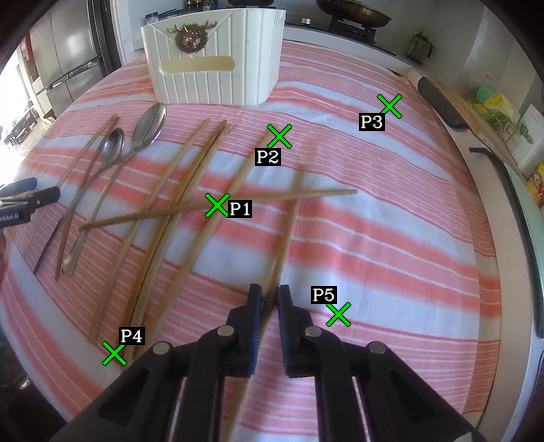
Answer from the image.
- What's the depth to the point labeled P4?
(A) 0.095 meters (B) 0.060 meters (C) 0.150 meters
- A
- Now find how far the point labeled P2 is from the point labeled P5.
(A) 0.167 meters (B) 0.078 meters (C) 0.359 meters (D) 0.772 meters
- A
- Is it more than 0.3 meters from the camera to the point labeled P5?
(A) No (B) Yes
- A
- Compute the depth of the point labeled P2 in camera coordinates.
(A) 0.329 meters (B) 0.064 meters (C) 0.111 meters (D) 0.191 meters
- D
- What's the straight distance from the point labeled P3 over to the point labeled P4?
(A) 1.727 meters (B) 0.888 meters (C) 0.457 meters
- C
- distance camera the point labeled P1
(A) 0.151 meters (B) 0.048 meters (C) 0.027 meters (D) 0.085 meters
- A
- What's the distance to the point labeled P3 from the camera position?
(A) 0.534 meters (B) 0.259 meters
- B
